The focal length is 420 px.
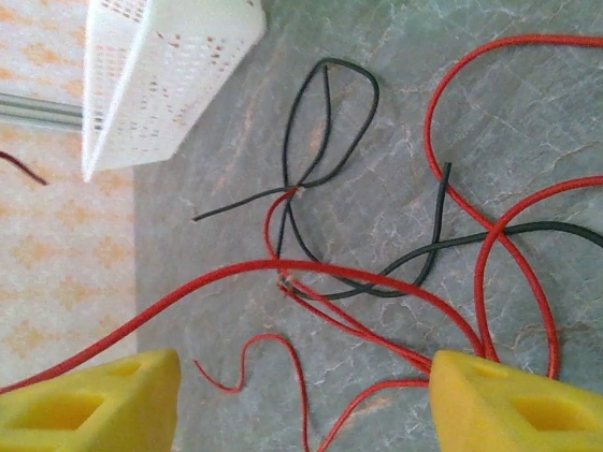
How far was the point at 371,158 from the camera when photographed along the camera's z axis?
0.24m

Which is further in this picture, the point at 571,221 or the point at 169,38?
the point at 169,38

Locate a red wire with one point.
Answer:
(270, 264)

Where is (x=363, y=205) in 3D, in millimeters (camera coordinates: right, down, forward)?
(36, -12, 245)

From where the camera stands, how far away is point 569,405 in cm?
6.9

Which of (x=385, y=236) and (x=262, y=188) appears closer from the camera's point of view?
(x=385, y=236)

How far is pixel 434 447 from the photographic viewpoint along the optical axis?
19.8cm

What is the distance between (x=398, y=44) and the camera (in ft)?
0.74

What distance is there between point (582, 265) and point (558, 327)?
0.082 ft

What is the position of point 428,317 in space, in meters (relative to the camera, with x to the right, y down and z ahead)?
(0.061, 0.044, 0.204)

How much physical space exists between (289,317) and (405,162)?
5.81 inches

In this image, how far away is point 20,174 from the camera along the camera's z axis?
2.424ft

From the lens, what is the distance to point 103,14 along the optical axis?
0.56 meters

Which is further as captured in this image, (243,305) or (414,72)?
(243,305)

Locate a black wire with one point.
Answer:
(570, 230)

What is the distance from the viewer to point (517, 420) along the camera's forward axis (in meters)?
0.06

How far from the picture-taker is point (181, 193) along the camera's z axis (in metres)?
0.53

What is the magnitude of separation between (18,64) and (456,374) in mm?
818

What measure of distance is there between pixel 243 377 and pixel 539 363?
261mm
